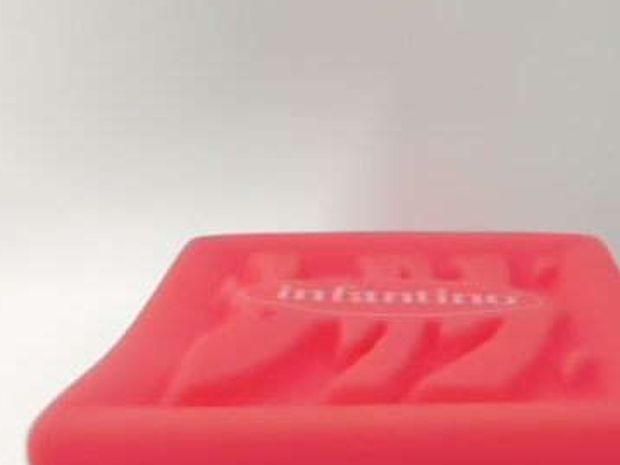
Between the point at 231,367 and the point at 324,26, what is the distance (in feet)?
0.274

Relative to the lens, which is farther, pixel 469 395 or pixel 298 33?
pixel 298 33

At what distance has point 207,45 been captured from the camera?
149 mm

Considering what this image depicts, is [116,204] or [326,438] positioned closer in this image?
[326,438]

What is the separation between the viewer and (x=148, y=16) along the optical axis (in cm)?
14.9

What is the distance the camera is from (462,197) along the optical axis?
15.0cm

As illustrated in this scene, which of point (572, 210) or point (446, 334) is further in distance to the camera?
point (572, 210)

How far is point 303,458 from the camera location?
6.8cm

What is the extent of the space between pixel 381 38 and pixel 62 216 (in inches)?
2.51

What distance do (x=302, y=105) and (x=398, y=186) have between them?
21 millimetres

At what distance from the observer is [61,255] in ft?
0.530

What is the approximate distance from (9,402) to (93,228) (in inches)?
1.52

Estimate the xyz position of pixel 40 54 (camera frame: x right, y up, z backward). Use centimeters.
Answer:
(-4.4, 2.9, -15.2)

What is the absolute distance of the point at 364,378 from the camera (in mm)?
75

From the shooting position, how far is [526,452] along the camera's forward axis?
0.218 feet

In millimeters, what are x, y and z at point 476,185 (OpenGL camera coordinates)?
(29, 8, -149)

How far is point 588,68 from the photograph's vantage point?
0.142 m

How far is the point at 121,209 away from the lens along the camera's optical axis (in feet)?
0.518

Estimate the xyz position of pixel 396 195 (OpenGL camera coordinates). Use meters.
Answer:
(0.015, 0.006, -0.151)

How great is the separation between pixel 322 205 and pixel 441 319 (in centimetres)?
7.3

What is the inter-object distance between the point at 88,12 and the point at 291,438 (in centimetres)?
10.2
